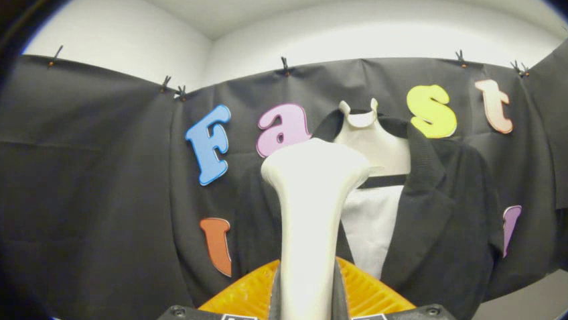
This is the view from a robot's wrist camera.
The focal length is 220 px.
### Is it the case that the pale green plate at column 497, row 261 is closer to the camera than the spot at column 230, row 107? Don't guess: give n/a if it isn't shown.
n/a

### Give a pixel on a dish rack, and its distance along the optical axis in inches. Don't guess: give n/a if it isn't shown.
n/a

### In the actual world, the spot at column 250, row 210 is how far from the spot at column 381, row 126 in inches? Reply in plain English.
About 9.5 inches apart.

### Check whether the distance from the camera to the white garment steamer at column 309, row 231 exceeds 10 inches. Don't guess: give n/a if it isn't shown.
no

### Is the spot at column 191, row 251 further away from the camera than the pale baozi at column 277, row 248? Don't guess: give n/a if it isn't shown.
n/a

